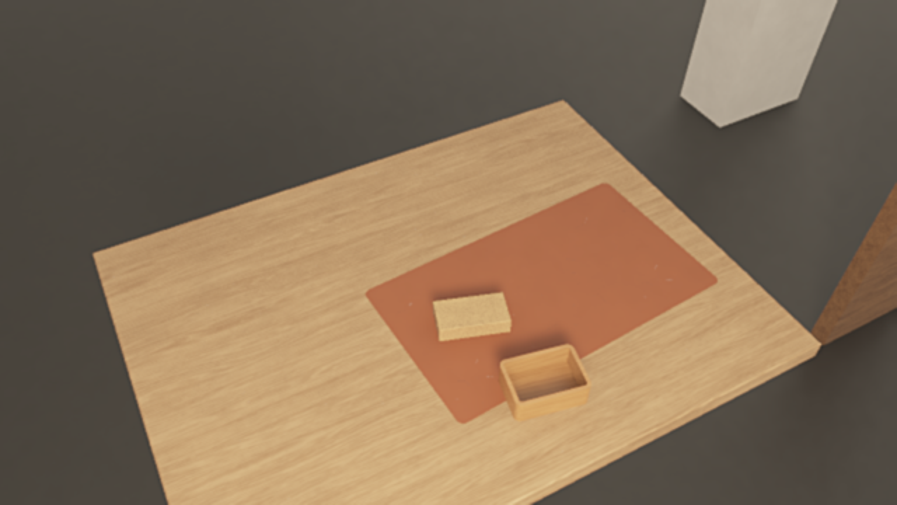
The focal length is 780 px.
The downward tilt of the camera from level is 47°.
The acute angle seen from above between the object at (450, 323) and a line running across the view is 10°.
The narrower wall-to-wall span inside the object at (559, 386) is 59 mm.
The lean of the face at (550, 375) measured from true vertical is 90°.
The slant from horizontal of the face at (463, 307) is 0°.
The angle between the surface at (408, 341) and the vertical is 90°.
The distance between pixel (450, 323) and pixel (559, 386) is 163 mm.
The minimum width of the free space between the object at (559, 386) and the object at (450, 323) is 64 mm.
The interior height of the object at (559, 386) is 31 mm.
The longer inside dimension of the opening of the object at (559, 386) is 89 mm.
